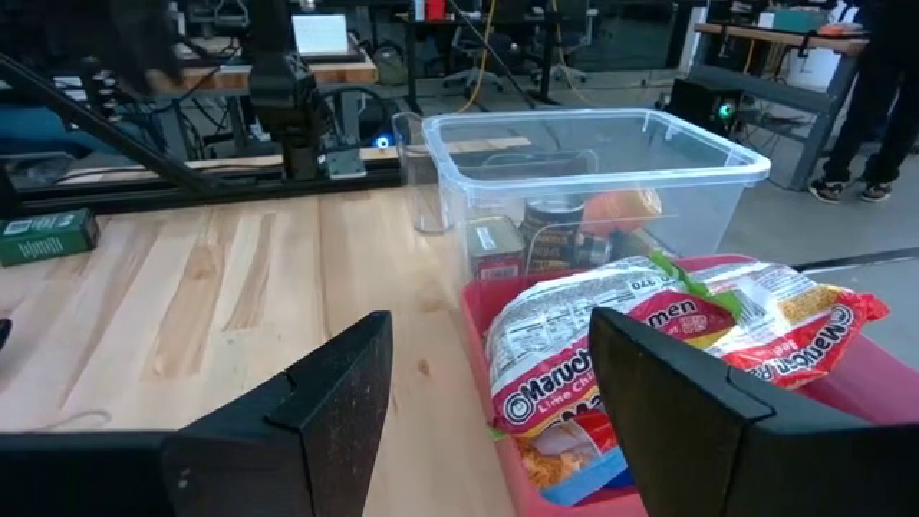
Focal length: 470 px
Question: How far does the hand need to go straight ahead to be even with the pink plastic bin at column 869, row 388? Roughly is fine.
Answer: 7 inches

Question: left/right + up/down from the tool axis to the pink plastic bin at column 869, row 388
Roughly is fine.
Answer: 11 inches to the right, then 5 inches down

